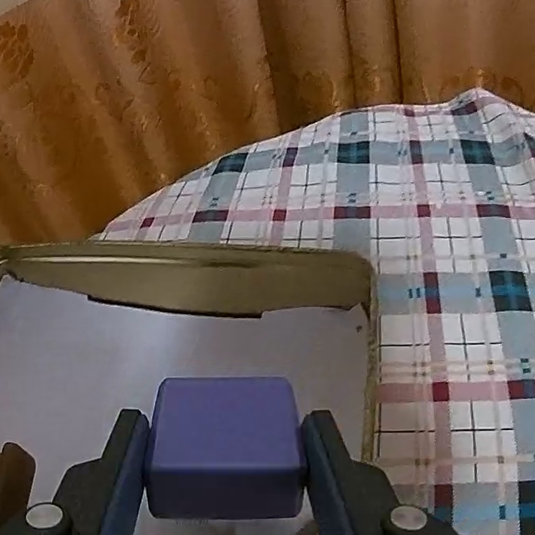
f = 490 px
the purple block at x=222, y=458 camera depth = 10.9 centimetres
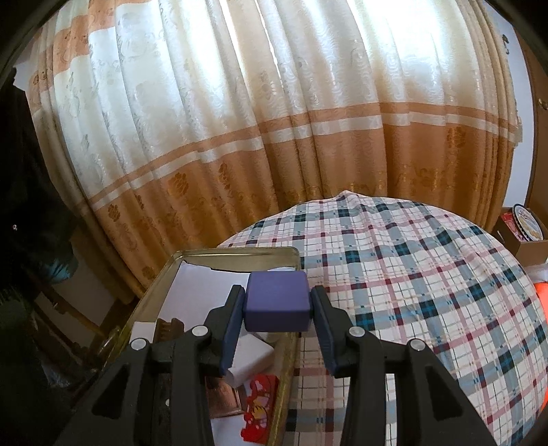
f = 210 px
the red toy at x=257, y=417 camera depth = 11.6 centimetres
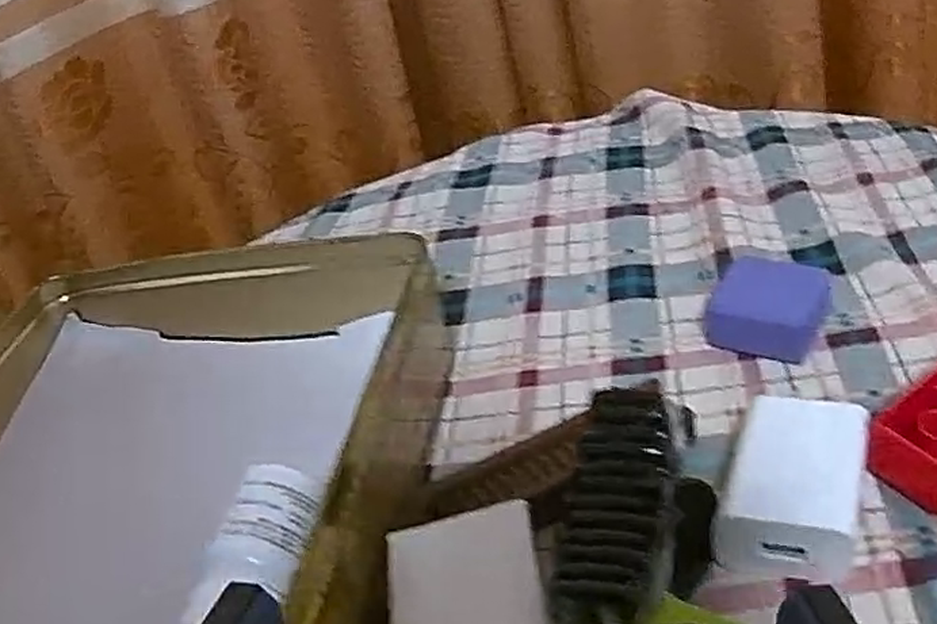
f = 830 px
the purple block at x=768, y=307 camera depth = 29.0 centimetres
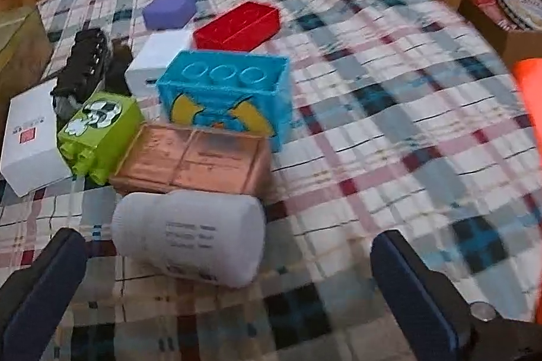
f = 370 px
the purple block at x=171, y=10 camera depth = 30.5 centimetres
